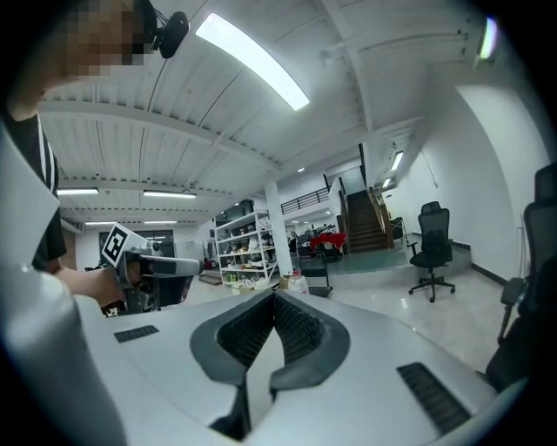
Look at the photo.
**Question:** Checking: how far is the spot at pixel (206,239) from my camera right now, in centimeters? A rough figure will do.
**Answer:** 644 cm

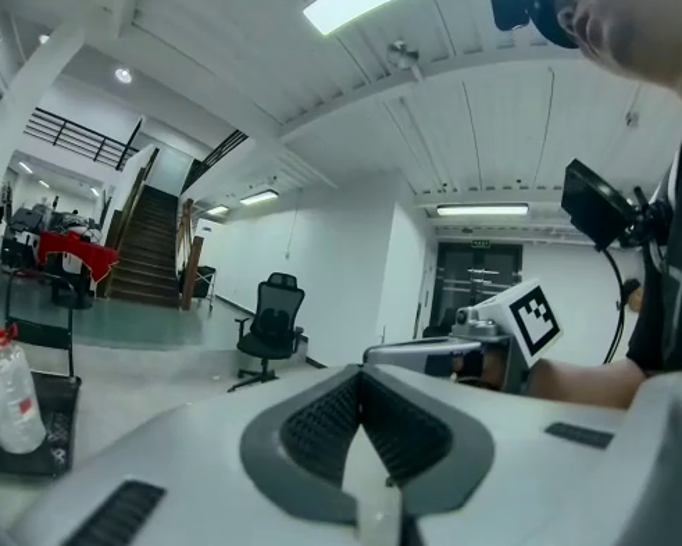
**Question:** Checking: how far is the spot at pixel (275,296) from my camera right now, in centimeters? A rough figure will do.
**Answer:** 226 cm

